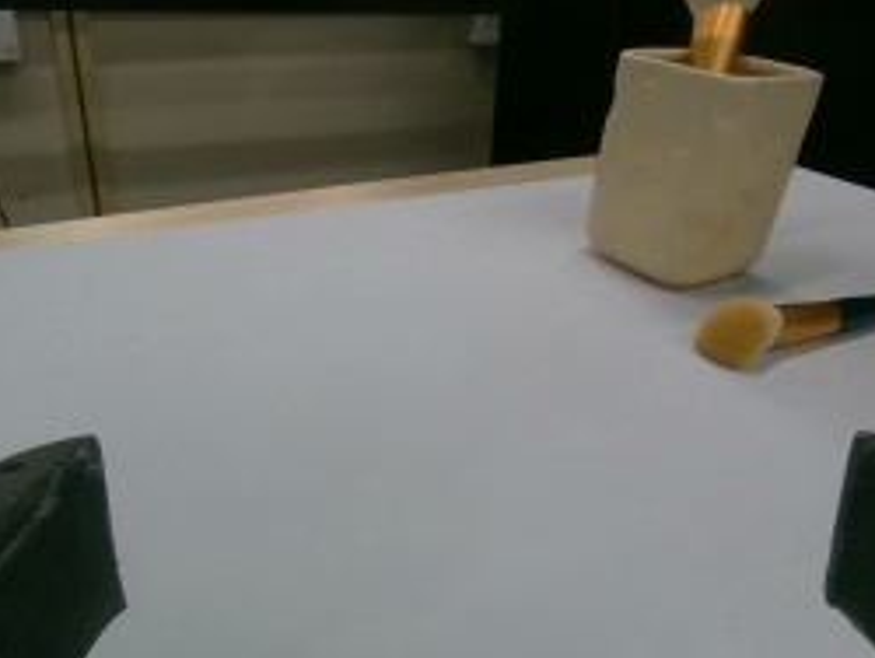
Prompt: Width across the cream ceramic cup, please.
Response: 9.6 cm.

Prompt: How far does the brush at (754, 327) lie from the point of view of this shot?
Response: 33.6 cm.

